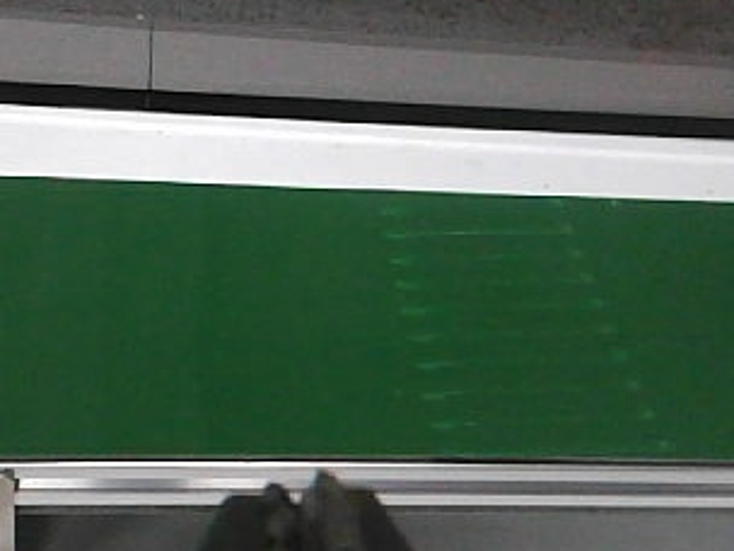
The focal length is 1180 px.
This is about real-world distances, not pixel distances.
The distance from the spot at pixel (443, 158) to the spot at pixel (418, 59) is 5.5 centimeters.
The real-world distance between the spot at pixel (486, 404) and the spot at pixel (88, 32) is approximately 32.5 centimeters.
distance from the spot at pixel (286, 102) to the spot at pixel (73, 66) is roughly 11.7 centimeters
